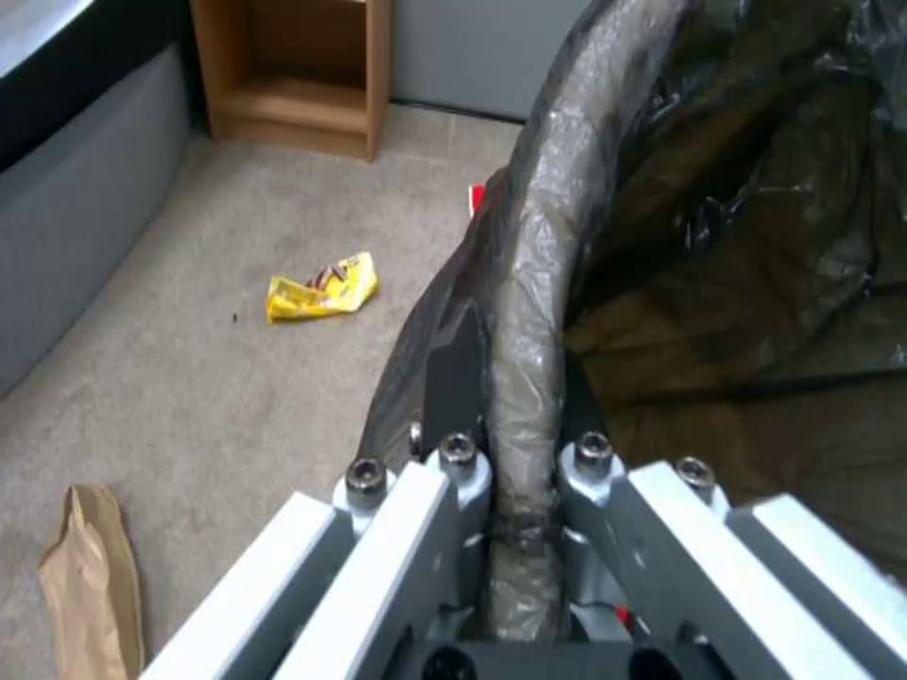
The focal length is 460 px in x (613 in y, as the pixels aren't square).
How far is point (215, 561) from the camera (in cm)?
51.4
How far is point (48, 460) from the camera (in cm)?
56.1
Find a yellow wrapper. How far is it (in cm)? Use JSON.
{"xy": [322, 285], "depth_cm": 78.5}
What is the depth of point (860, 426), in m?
0.21
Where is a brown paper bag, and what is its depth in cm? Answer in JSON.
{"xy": [90, 577], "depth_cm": 43.0}
